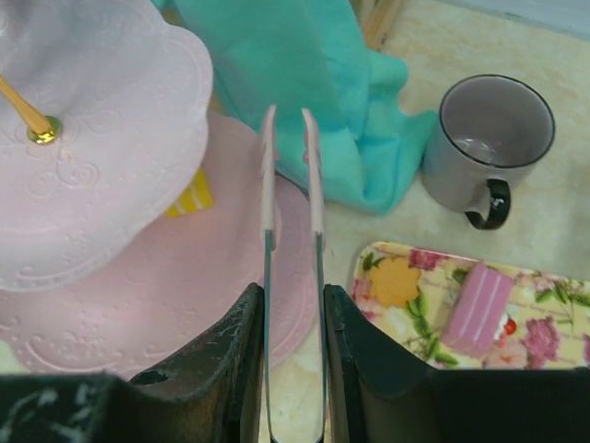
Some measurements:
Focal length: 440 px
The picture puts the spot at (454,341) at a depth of 32.7 centimetres.
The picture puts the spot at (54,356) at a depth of 24.9 centimetres.
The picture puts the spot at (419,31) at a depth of 48.7 centimetres.
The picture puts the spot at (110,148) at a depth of 19.2 centimetres.
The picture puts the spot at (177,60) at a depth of 20.3 centimetres.
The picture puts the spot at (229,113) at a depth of 29.9 centimetres.
